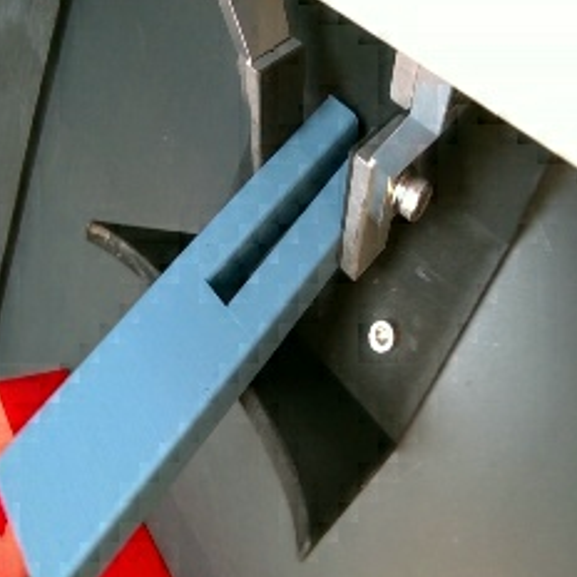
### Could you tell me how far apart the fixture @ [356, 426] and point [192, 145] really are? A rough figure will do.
15 centimetres.

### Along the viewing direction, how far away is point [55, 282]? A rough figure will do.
31 centimetres.

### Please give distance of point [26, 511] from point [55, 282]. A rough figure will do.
24 centimetres.

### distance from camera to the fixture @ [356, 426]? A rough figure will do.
15 centimetres.

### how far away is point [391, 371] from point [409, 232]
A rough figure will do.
4 centimetres.

